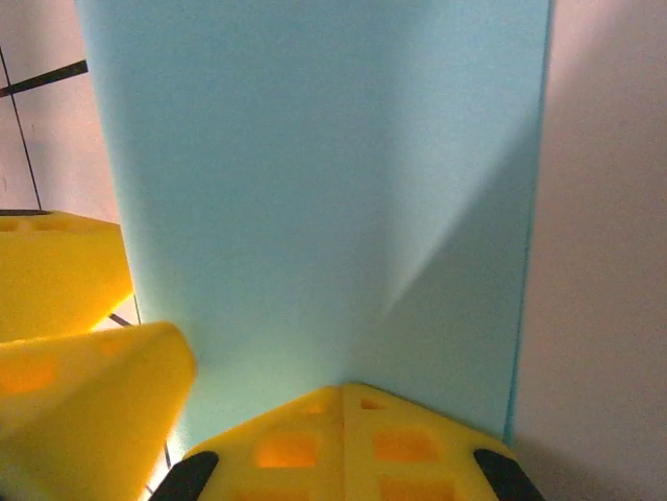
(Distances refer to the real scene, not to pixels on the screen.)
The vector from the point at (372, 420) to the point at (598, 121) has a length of 0.057 m.
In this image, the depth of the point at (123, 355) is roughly 0.076 m.
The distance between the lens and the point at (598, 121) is 0.050 m.
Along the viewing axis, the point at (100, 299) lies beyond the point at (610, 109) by 0.081 m.
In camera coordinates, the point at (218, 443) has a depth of 0.067 m.
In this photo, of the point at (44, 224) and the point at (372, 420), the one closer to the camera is the point at (372, 420).
